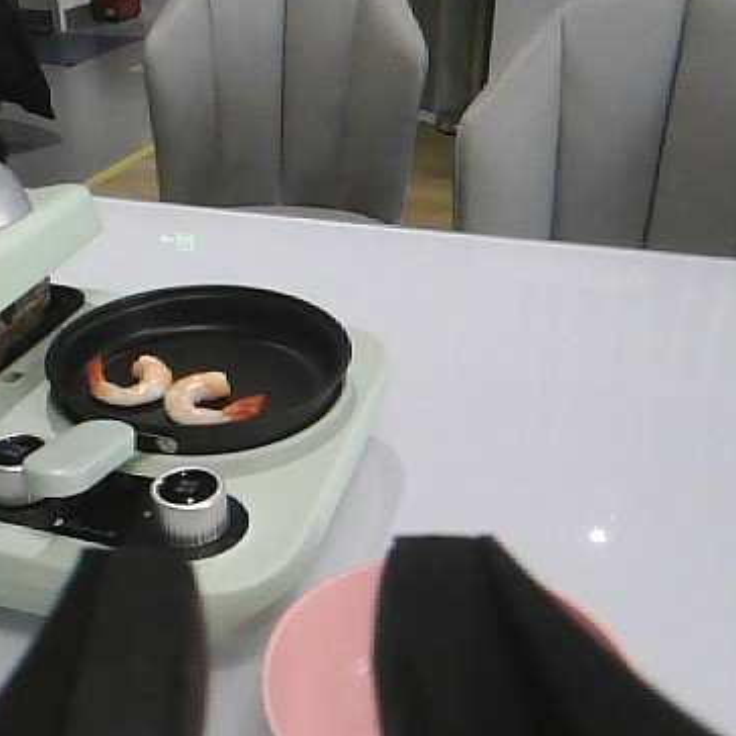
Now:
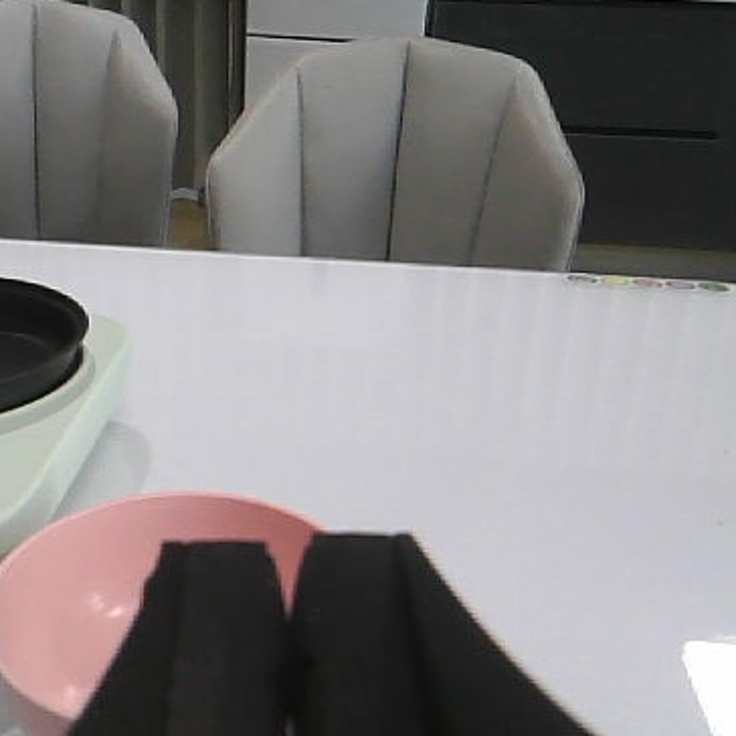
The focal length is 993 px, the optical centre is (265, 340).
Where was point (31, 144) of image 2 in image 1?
[278, 87]
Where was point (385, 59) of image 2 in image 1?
[661, 7]
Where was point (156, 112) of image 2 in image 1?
[404, 54]
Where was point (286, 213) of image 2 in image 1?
[539, 176]
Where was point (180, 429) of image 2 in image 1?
[434, 448]
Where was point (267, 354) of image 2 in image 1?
[523, 364]
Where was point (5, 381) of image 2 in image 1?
[276, 416]
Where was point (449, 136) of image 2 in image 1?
[732, 93]
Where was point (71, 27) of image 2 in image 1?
out of view
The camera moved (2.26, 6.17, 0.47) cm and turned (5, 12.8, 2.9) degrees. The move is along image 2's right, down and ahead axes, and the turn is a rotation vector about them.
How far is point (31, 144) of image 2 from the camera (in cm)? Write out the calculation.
Same point in image 1: (278, 87)
Lens distortion: small
Without the rotation = (278, 87) rotated by (-5, -12.8, -2.9) degrees = (44, 178)
Shift in y = 178 - 144 = 34 px
Pixels from centre = 178 - 340 = -162 px
Depth = (focal length * move down - pixels from centre * move ahead) / shift = (993 * 6.17 - (-162) * 0.47) / 34 = (6126.81 - (-76.14)) / 34 = 6202.95 / 34 = 182.4 cm
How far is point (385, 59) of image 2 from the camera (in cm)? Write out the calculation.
Same point in image 1: (661, 7)
Lens distortion: small
Without the rotation = (661, 7) rotated by (-5, -12.8, -2.9) degrees = (401, 105)
Shift in y = 105 - 59 = 46 px
Pixels from centre = 105 - 340 = -235 px
Depth = (focal length * move down - pixels from centre * move ahead) / shift = (993 * 6.17 - (-235) * 0.47) / 46 = (6126.81 - (-110.45)) / 46 = 6237.26 / 46 = 135.6 cm
